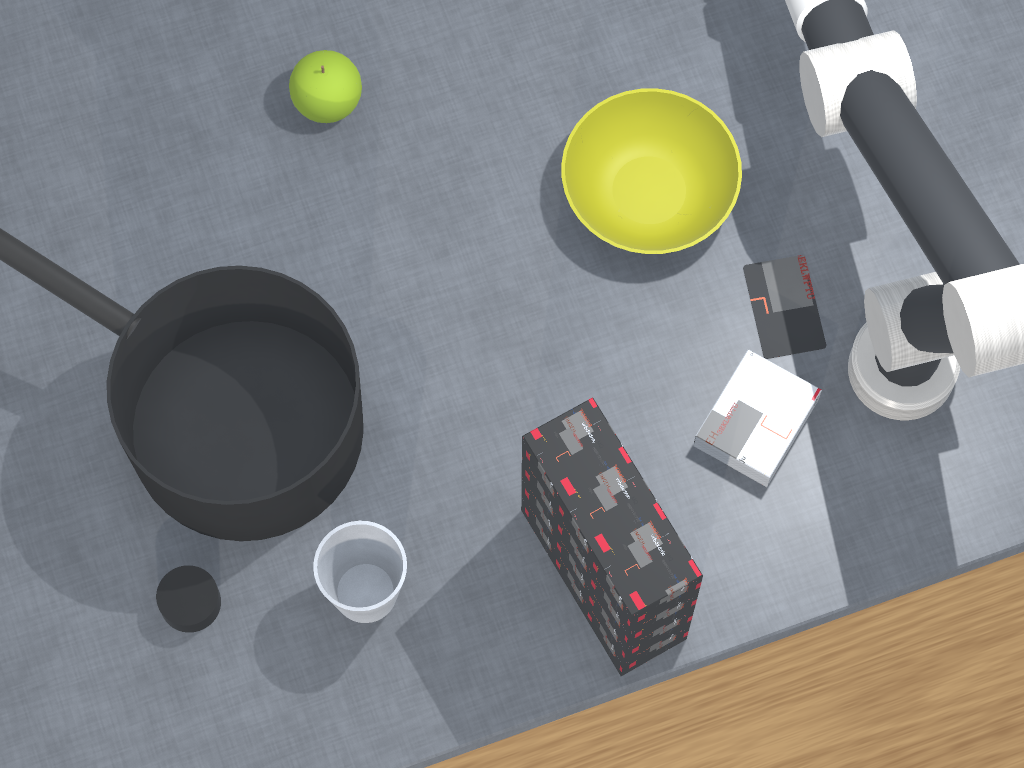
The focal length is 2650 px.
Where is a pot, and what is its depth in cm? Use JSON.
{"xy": [226, 394], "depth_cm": 220.7}
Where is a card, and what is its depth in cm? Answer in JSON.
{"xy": [784, 307], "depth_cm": 223.5}
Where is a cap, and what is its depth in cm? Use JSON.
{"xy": [188, 598], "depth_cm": 212.9}
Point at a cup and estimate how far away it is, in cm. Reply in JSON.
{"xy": [361, 570], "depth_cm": 215.7}
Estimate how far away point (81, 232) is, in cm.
225.9
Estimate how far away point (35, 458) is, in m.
2.192
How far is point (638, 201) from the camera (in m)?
2.264
